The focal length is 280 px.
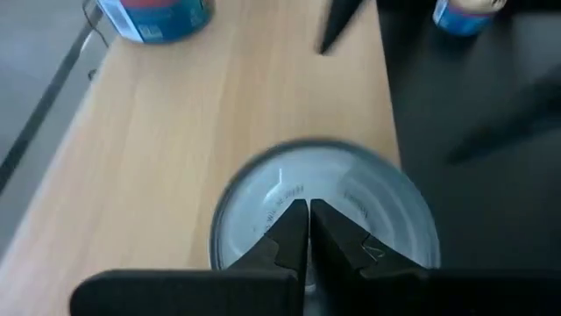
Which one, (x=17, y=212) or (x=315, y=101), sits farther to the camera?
(x=17, y=212)

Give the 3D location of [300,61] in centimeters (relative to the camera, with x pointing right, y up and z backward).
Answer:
(1.2, 6.9, -19.5)

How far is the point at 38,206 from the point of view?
145 mm

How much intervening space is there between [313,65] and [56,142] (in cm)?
161.3

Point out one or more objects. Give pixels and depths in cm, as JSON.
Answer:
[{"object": "silver-topped tin", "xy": [307, 171], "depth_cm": 13.8}]

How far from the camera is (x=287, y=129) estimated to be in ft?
0.555

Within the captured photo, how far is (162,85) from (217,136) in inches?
2.23

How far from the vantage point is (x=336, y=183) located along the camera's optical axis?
13.6 cm

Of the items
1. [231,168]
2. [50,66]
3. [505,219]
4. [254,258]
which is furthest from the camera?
[50,66]

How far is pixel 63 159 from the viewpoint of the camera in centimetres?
15.9

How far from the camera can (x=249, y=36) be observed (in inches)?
8.14

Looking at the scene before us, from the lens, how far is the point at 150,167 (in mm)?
157

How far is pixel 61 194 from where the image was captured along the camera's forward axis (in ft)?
0.487

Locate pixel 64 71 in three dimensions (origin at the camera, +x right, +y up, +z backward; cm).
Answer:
(-122.3, 49.9, -157.1)

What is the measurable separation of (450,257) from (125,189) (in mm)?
290

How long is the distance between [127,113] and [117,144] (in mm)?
22

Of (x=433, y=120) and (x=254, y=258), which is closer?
(x=254, y=258)

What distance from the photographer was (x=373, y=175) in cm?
13.6
